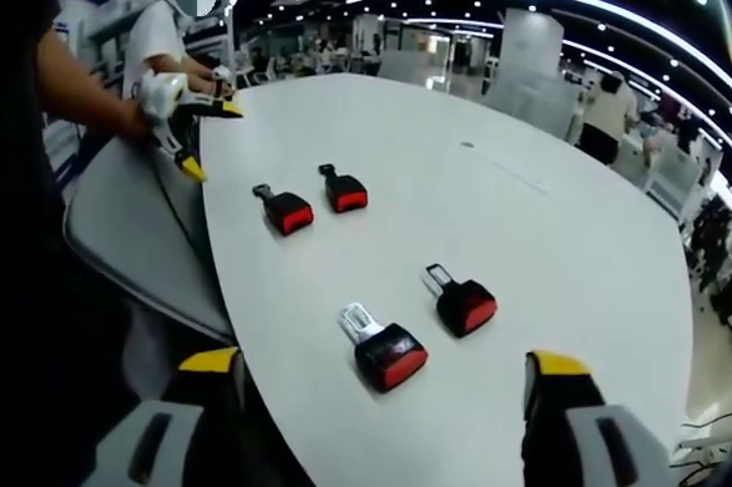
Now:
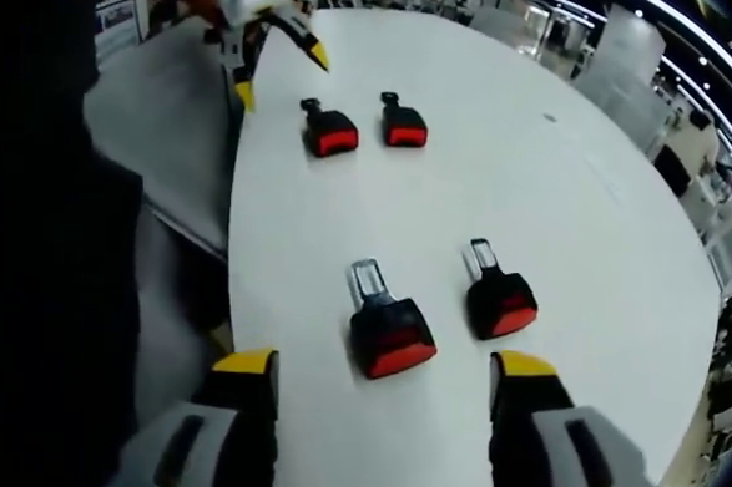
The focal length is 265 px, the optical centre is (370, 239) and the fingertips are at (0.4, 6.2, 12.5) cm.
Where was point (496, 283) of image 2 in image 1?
[456, 293]
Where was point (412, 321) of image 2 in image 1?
[403, 339]
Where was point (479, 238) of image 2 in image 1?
[432, 264]
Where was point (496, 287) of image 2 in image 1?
[457, 296]
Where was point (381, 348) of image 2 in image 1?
[386, 367]
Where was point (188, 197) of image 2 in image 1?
[177, 286]
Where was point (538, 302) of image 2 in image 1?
[492, 295]
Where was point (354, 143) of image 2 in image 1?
[310, 217]
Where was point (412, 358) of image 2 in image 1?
[411, 367]
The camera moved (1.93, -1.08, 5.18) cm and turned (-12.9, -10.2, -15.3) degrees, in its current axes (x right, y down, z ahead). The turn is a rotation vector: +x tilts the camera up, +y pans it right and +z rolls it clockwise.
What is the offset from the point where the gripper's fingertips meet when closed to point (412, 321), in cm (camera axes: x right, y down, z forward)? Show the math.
Same point in image 1: (403, 339)
Lens distortion: too large to triangulate
Depth ≈ 16.6 cm
Right of the camera ≈ 2.7 cm
Down from the camera ≈ 5.4 cm
Offset = (right, down, depth) − fingertips = (2.7, 5.4, 16.6) − (0.4, 6.2, 12.5) = (2.3, -0.8, 4.1) cm
Is that point where the fingertips would close? no
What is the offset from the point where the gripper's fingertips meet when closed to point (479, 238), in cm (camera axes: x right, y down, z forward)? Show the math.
Same point in image 1: (432, 264)
Lens distortion: too large to triangulate
Depth ≈ 23.4 cm
Right of the camera ≈ 10.2 cm
Down from the camera ≈ -0.1 cm
Offset = (right, down, depth) − fingertips = (10.2, -0.1, 23.4) − (0.4, 6.2, 12.5) = (9.8, -6.3, 10.9) cm
Is that point where the fingertips would close? no
